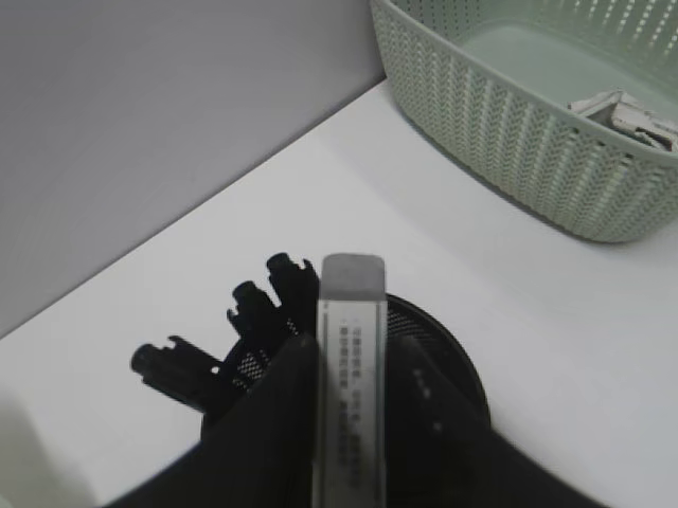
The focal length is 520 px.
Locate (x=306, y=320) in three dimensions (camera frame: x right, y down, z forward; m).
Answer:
(-0.010, 0.027, 0.162)

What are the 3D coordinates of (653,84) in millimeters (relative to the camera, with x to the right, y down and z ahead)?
(199, -96, 333)

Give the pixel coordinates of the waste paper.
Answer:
(625,111)

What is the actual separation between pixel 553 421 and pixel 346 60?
23.3 centimetres

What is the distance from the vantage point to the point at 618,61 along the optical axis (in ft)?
1.128

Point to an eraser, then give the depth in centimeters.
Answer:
[351, 360], 10.2 centimeters

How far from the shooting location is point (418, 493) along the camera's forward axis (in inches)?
3.12

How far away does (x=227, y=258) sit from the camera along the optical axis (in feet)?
0.984

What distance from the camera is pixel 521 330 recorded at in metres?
0.260

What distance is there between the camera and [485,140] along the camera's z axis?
0.271 metres

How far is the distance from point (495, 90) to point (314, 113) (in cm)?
13.7

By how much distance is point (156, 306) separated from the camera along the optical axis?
288mm

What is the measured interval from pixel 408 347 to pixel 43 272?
0.796ft

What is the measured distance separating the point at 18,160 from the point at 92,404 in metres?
0.123

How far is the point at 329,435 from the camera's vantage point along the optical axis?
9.9 cm

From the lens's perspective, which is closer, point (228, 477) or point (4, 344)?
point (228, 477)

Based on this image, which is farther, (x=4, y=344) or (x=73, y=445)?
(x=4, y=344)

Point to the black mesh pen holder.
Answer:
(434, 344)

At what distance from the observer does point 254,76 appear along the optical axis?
288 mm

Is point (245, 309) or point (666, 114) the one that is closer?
point (245, 309)
